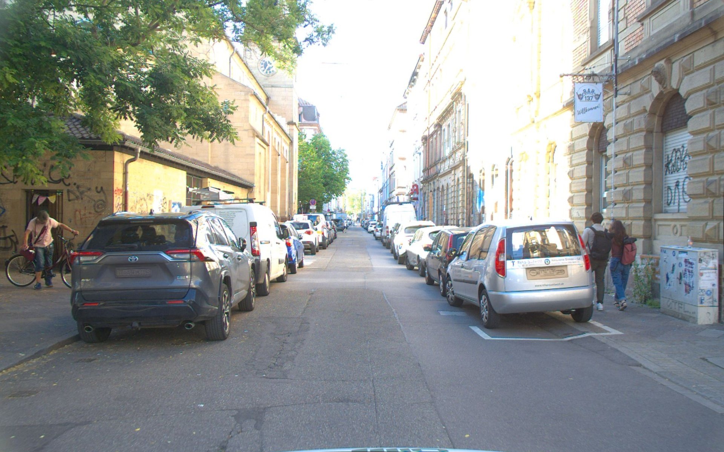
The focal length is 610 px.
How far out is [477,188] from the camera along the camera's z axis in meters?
29.7

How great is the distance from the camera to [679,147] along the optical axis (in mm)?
11514

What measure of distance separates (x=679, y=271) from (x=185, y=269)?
7.68 m

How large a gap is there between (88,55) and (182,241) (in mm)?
3081

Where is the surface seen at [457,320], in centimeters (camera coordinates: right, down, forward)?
(153, 159, 1039)

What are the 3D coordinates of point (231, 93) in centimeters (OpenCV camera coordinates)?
(-828, -745, 3690)

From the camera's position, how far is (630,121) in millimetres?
12929

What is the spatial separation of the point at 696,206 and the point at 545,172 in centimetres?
888

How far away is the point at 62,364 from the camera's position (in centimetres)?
676

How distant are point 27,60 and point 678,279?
10.3m

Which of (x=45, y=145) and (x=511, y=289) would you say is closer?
(x=45, y=145)

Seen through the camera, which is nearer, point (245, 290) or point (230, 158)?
point (245, 290)

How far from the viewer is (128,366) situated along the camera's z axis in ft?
22.2

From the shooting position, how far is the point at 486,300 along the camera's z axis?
9.55m

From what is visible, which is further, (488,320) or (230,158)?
(230,158)

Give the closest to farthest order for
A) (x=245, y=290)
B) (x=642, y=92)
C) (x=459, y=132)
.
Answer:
(x=245, y=290) < (x=642, y=92) < (x=459, y=132)

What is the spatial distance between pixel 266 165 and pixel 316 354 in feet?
115

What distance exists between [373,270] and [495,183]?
858 centimetres

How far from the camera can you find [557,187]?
1885cm

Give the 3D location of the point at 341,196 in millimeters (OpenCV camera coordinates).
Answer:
(-3438, -3149, 77729)

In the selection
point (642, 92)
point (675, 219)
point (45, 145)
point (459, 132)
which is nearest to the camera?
point (45, 145)

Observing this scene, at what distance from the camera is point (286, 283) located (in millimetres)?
15994

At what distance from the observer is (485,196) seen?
95.1 feet
